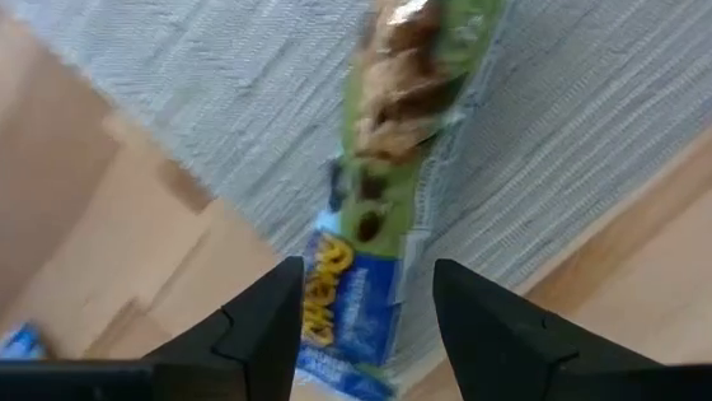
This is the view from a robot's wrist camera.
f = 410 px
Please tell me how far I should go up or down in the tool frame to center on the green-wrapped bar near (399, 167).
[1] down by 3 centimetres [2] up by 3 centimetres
[2] up by 3 centimetres
